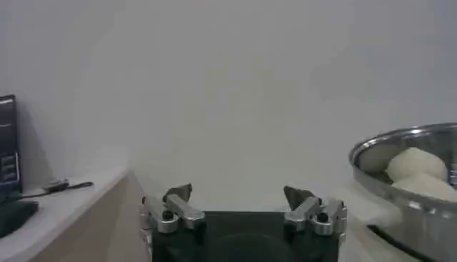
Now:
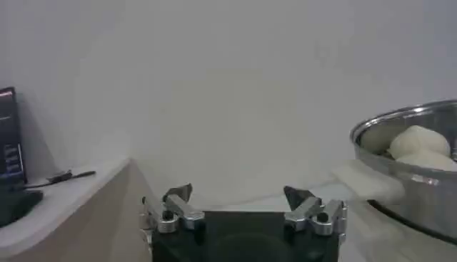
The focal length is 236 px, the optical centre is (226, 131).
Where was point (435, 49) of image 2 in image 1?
[432, 71]
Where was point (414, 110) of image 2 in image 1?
[411, 132]
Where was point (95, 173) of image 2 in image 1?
[93, 184]
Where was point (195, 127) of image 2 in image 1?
[194, 140]
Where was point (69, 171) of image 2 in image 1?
[66, 181]
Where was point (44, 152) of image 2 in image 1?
[41, 161]
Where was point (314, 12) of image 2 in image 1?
[315, 31]
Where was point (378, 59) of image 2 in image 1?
[377, 78]
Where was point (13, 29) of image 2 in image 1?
[18, 38]
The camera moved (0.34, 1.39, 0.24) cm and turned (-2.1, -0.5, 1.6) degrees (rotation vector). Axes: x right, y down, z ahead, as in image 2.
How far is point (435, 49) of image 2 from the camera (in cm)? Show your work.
Match in image 1: (432, 71)
Lens distortion: small
Corrected for the turn = (432, 71) rotated by (2.1, 0.5, -1.6) degrees = (436, 55)
Shift in y = 55 − 49 = 6 px, too small to triangulate
Depth ≈ 57.7 cm
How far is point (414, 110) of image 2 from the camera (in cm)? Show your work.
Match in image 1: (411, 132)
Lens distortion: small
Corrected for the turn = (411, 132) rotated by (2.1, 0.5, -1.6) degrees = (414, 118)
Shift in y = 118 − 110 = 8 px, too small to triangulate
Depth ≈ 40.7 cm
